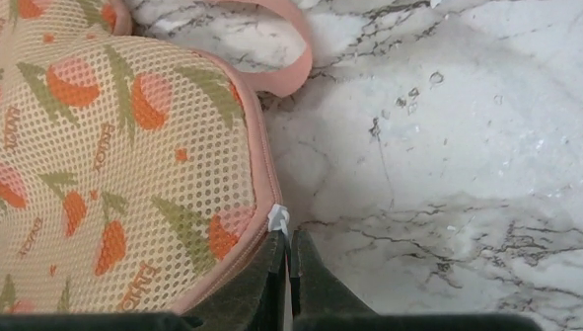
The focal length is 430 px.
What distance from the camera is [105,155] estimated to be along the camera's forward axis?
18.3cm

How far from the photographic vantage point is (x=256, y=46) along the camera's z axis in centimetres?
23.0

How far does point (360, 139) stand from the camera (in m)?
0.208

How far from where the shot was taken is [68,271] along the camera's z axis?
174mm

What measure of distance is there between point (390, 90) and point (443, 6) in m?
0.044

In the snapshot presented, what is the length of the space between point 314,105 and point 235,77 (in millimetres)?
57

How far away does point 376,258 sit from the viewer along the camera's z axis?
202 mm

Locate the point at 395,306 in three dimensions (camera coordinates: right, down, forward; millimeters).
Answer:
(49, 67, 198)

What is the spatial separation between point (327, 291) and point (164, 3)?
21.8cm

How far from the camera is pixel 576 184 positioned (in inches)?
6.83

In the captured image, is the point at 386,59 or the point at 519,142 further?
the point at 386,59

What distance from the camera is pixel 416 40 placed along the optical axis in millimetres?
200

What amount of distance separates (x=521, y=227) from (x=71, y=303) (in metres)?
0.187

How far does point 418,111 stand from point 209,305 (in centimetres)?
14.8

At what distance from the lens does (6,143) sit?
7.91 inches

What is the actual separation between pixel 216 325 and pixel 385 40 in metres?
0.170

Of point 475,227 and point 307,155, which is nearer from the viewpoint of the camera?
point 475,227

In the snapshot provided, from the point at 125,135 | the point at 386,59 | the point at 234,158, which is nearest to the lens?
the point at 234,158

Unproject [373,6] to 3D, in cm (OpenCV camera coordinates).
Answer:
(4.0, -7.7, 20.8)

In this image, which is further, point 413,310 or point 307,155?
point 307,155

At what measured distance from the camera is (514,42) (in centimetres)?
18.5

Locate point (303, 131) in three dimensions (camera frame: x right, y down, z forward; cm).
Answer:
(0.6, -1.7, 21.8)

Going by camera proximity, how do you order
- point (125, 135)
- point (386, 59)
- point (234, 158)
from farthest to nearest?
point (386, 59) > point (125, 135) > point (234, 158)
